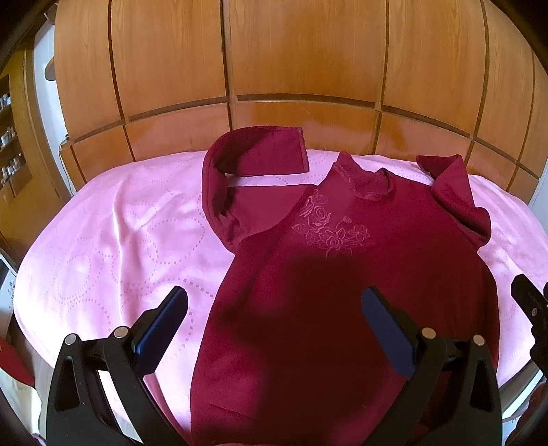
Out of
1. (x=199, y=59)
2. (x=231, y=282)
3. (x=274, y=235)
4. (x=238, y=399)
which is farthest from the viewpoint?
(x=199, y=59)

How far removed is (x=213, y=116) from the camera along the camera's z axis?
45.3 centimetres

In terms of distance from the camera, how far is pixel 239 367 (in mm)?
157

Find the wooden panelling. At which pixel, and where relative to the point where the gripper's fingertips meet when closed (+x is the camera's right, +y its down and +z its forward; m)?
(274,69), offset (0.001, -0.399, 0.239)

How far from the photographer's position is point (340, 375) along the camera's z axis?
15.3cm

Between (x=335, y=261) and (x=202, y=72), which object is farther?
(x=202, y=72)

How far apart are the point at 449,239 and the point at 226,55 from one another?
56.5cm

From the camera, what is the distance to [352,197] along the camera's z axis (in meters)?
0.307

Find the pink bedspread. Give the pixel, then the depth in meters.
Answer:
(103, 247), 0.286 meters

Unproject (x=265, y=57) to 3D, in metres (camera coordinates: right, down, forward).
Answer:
(-0.018, -0.385, 0.348)

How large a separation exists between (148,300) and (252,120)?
1.456 ft

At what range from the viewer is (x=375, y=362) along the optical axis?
15.8cm

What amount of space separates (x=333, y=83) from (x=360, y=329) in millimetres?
485

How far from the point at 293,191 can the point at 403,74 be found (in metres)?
0.432

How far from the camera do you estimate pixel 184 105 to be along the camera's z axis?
42.6cm

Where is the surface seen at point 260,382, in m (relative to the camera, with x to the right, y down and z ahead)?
(-0.011, 0.127, 0.149)

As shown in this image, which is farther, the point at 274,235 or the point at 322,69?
the point at 322,69

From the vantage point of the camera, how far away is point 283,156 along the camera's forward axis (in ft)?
1.162

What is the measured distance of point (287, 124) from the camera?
47.1 cm
